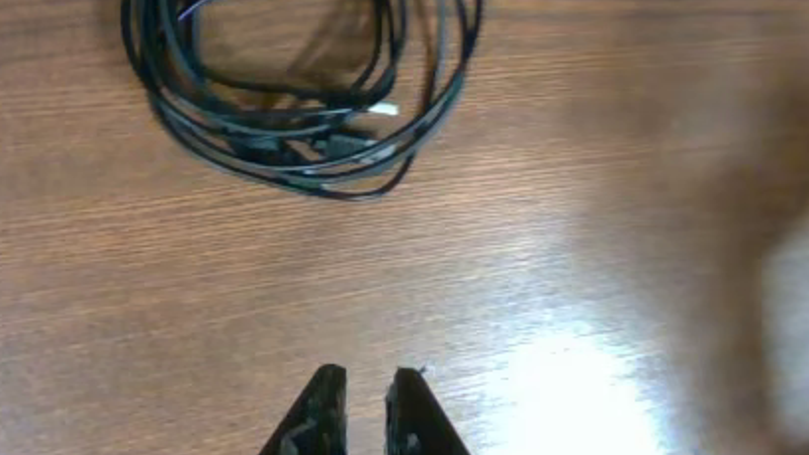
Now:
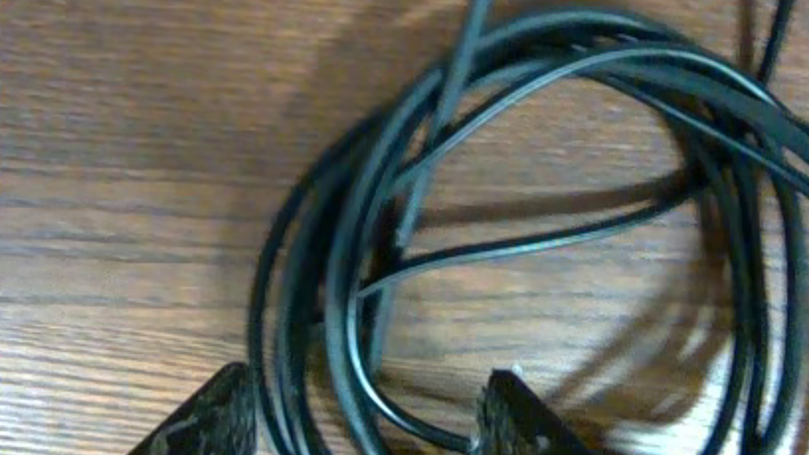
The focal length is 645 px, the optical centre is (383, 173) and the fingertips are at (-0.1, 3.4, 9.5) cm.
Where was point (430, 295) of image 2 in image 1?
[218, 20]
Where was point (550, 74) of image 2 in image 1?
out of view
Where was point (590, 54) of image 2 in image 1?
out of view
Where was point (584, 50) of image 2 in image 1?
out of view
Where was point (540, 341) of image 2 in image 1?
[283, 35]
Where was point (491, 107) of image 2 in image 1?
out of view
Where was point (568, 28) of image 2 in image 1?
out of view
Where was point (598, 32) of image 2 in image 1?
out of view
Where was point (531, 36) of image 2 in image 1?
out of view
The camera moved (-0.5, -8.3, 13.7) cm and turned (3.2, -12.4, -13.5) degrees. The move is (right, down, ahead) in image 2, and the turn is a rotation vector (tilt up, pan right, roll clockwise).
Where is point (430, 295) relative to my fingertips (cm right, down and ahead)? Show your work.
Same point in image 1: (218, 20)
Lens distortion: small
With the camera's turn undone = (218, 20) rotated by (-3.2, 12.4, 13.5) degrees = (395, 44)
Parallax in y = 44 − 295 = -251 px
Pixels from centre = 44 − 173 = -129 px
Depth = (focal length × move down − pixels from centre × move ahead) / parallax = (645 × (-8.3) − (-129) × 13.7) / (-251) = (-5353.5 − (-1767.3)) / (-251) = -3586.2 / (-251) = 14.3 cm
Right of the camera = (x − centre x) × depth / focal length = (430 − 383) × 14.3 / 645 = 1.0 cm
Down from the camera = (y − centre y) × depth / focal length = (295 − 173) × 14.3 / 645 = 2.7 cm
From the fingertips = (right, down, depth) − fingertips = (1.0, 2.7, 14.3) − (-0.1, 3.4, 9.5) = (1.1, -0.7, 4.8) cm
Is that point where the fingertips would close? no
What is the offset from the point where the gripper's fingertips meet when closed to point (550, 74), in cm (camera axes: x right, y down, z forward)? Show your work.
Same point in image 1: out of view, so can't triangulate
Estimated depth ≈ 13.1 cm
Right of the camera = (x − centre x) × depth / focal length = (550 − 383) × 13.1 / 645 = 3.4 cm
Down from the camera = (y − centre y) × depth / focal length = (74 − 173) × 13.1 / 645 = -2.0 cm
From the fingertips = (right, down, depth) − fingertips = (3.4, -2.0, 13.1) − (-0.1, 3.4, 9.5) = (3.5, -5.4, 3.6) cm
Is that point where the fingertips would close? no
